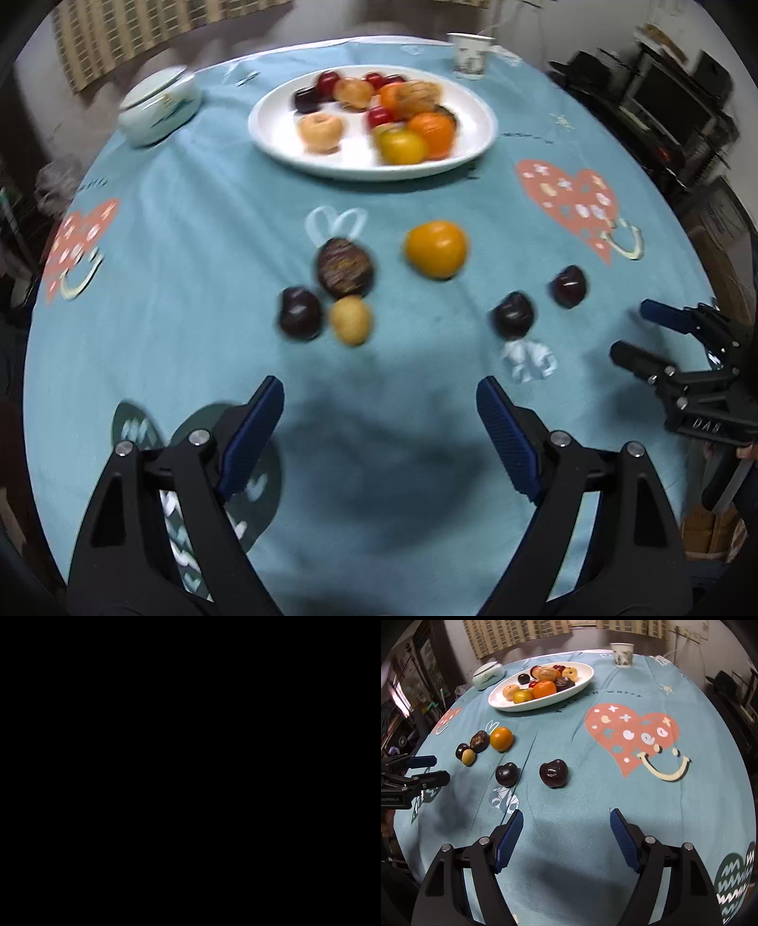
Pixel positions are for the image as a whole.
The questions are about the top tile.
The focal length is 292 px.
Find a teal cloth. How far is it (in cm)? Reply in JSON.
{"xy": [190, 266], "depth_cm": 19.1}
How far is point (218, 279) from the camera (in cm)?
18.8
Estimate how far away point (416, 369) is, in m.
0.171
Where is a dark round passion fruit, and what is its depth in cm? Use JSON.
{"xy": [344, 267], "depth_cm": 17.8}
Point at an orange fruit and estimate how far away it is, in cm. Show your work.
Position in the image: (436, 249)
Edge pixels: (404, 250), (469, 250)
Size in pixels = 469 − 404 = 65 px
Physical size ≈ 4.2 cm
Depth = focal length × physical size / size in pixels = 292 × 4.2 / 65 = 18.9 cm
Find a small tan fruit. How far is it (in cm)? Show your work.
Position in the image: (352, 320)
Edge pixels: (340, 299), (364, 342)
Size in pixels = √((364 − 340)² + (342 − 299)²) = 49 px
Physical size ≈ 2.8 cm
Depth = focal length × physical size / size in pixels = 292 × 2.8 / 49 = 16.7 cm
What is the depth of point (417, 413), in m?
0.159
